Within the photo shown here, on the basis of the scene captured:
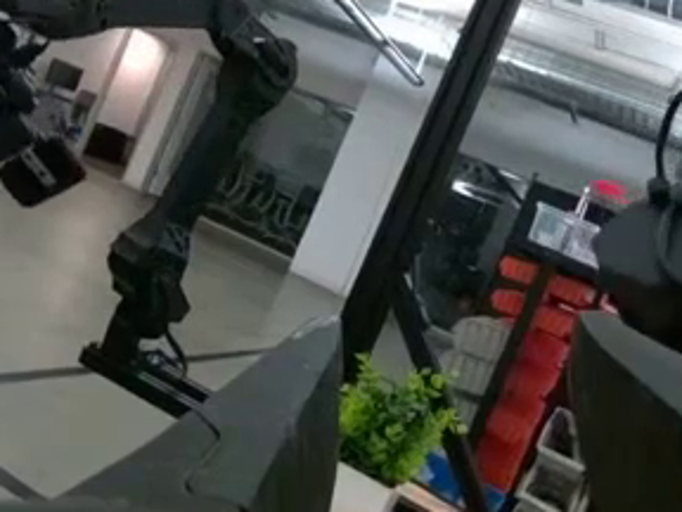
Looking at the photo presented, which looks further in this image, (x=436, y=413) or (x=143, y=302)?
(x=143, y=302)

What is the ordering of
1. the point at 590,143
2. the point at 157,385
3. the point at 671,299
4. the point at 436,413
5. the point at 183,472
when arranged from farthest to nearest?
the point at 590,143
the point at 157,385
the point at 436,413
the point at 671,299
the point at 183,472

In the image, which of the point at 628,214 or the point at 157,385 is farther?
the point at 157,385

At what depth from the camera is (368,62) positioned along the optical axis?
192.03 inches

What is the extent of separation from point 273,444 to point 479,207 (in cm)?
442.8

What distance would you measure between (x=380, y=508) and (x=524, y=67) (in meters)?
4.213

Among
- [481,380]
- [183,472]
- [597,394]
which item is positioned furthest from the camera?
[481,380]

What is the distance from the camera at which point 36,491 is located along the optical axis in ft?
7.226

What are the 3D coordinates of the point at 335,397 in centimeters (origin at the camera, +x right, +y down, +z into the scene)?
(-0.1, 1.7, 9.4)

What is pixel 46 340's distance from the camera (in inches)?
128.01

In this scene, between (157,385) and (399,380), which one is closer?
(399,380)

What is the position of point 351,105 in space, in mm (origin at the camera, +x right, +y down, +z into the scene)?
(73, -967, 4888)

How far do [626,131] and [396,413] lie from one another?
13.879 feet

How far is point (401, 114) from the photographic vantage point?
4824mm

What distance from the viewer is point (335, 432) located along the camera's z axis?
98 millimetres

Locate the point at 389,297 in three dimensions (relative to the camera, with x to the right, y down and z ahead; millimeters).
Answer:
(49, 40, 757)

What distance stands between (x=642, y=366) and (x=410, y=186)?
670 mm

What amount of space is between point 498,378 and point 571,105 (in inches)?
95.92

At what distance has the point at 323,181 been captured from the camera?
16.086ft

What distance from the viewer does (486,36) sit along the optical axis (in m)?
0.733

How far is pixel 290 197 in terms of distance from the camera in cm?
492.2

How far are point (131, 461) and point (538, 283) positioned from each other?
271.0 cm

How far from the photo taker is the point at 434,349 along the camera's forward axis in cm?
75.0
